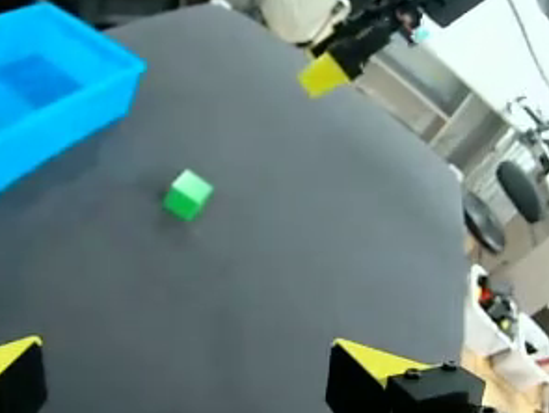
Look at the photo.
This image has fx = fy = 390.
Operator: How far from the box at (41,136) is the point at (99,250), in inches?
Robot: 4 inches
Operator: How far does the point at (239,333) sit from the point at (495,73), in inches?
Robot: 117 inches
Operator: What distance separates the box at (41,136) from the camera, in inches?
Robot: 11 inches
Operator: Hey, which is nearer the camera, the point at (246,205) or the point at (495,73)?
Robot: the point at (246,205)
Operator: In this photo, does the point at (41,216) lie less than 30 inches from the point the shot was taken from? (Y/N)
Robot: Y
